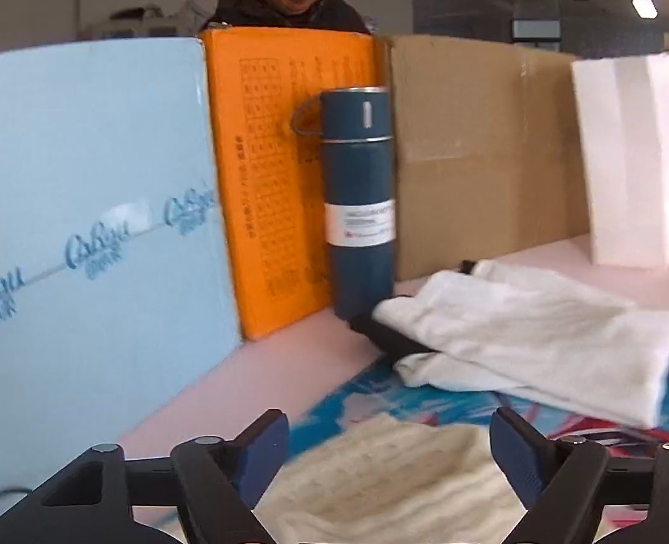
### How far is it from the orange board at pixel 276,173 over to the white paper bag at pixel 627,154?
Estimated: 40.0 cm.

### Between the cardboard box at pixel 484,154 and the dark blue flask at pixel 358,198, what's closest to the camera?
The dark blue flask is the nearer one.

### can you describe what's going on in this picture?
a two-fingered gripper is reaching over a pink surface with a cream cloth and some white fabric lying on a colorful printed sheet. behind them a dark blue flask stands in front of light blue, orange and brown cardboard panels or boxes. part of a person in dark clothing shows over the top at the back.

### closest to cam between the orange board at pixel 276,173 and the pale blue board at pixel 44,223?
The pale blue board is in front.

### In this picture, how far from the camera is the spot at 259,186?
Estimated at 41.3 cm.

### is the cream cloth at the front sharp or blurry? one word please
blurry

